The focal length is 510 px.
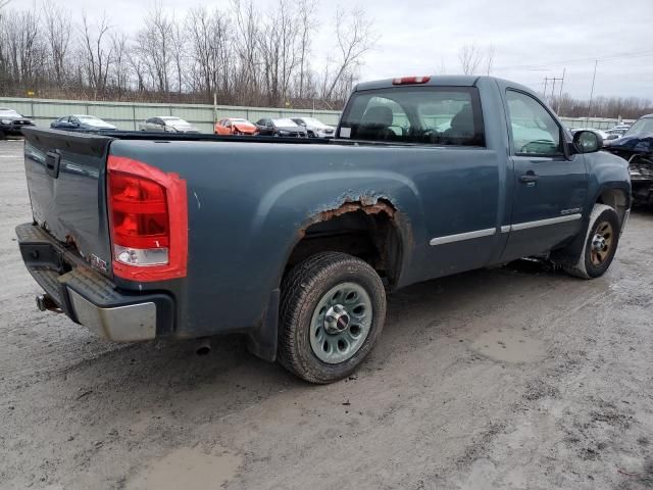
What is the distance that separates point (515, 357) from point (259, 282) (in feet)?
6.72

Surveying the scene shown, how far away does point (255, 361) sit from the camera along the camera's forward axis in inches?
138

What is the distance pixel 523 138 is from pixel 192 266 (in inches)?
121

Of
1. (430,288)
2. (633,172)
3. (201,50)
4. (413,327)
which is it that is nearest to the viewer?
(413,327)

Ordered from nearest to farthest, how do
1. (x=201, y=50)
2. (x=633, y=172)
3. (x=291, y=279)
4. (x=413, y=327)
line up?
(x=291, y=279) < (x=413, y=327) < (x=633, y=172) < (x=201, y=50)

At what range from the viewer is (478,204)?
372cm

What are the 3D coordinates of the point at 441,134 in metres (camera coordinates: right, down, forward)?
(0.95, -0.92, 4.23)

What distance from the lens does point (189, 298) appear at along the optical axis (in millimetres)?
2447

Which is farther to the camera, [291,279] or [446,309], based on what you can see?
[446,309]

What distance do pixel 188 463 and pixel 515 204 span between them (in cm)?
303

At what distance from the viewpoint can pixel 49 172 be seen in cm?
292

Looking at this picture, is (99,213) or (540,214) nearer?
(99,213)

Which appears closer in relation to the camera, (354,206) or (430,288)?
(354,206)

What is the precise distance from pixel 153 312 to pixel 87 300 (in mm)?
306

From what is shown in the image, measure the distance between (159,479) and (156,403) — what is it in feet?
2.21

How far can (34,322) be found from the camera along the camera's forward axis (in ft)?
13.0

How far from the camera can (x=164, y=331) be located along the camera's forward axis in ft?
7.98

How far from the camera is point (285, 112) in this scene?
4181 centimetres

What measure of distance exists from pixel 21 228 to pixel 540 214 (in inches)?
157

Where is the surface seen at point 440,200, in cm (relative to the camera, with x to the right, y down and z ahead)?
(77, -30, 345)

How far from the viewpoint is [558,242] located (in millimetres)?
4863

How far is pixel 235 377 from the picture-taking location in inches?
129

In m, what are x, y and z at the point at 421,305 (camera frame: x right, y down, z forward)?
(0.86, 0.55, 4.63)
